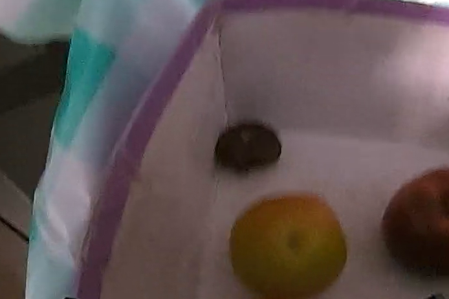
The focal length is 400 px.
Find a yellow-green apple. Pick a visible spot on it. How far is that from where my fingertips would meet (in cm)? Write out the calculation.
Where the fingertips would meet: at (254, 296), depth ≈ 13.1 cm
Yellow-green apple: at (288, 246), depth ≈ 18.9 cm
Ahead = object depth − fingertip depth = 18.9 − 13.1 = 5.8 cm
Right of the fingertips ≈ 1.6 cm
Down from the fingertips ≈ -0.9 cm
Distance = √(ahead² + right² + down²) = √(5.8² + 1.6² + (-0.9)²) = 6.1 cm
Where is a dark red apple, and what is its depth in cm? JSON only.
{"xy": [439, 220], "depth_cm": 19.5}
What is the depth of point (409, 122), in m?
0.262
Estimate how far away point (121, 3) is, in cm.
17.7
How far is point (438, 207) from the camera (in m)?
0.198
